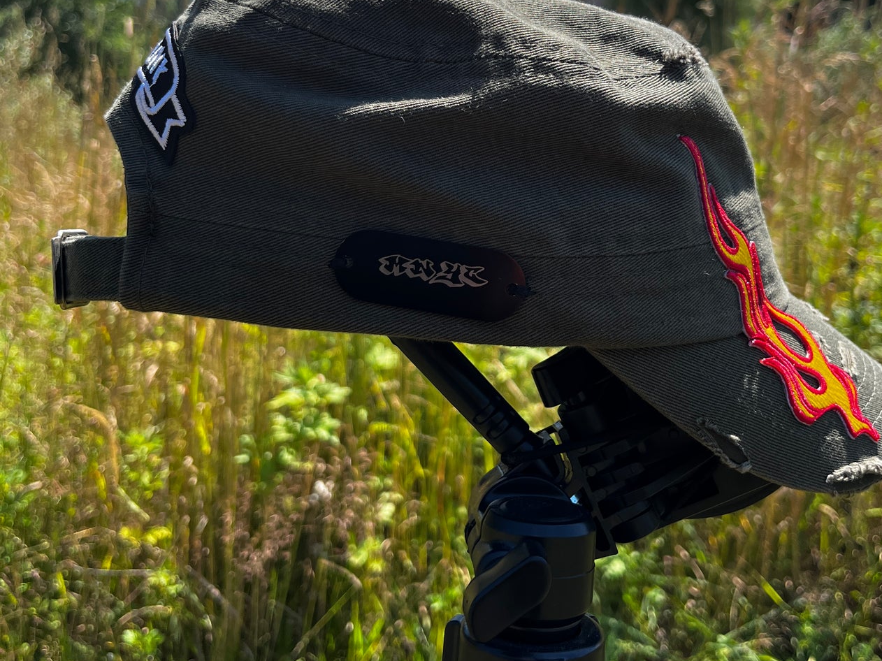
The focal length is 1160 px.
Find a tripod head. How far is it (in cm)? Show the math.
Location: (591, 444)
Opposite edges: (398, 344), (739, 509)
Size in pixels = √((739 − 398)² + (509 − 344)²) = 379 px
Actual size ≈ 12.7 cm
Depth = focal length × actual size ÷ size in pixels = 1160 × 12.7 ÷ 379 = 38.9 cm
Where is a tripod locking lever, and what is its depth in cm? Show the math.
Location: (505, 592)
Opposite edges: (470, 629), (541, 555)
Size in pixels = √((541 − 470)² + (629 − 555)²) = 103 px
Actual size ≈ 3.0 cm
Depth = focal length × actual size ÷ size in pixels = 1160 × 3.0 ÷ 103 = 33.8 cm
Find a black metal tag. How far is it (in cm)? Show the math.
Location: (430, 275)
Opposite edges: (331, 260), (530, 291)
Size in pixels = √((530 − 331)² + (291 − 260)²) = 201 px
Actual size ≈ 6.2 cm
Depth = focal length × actual size ÷ size in pixels = 1160 × 6.2 ÷ 201 = 35.8 cm
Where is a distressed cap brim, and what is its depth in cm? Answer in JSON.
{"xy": [768, 414], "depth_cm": 36.9}
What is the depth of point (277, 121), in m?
0.364
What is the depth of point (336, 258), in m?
0.356
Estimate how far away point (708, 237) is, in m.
0.389
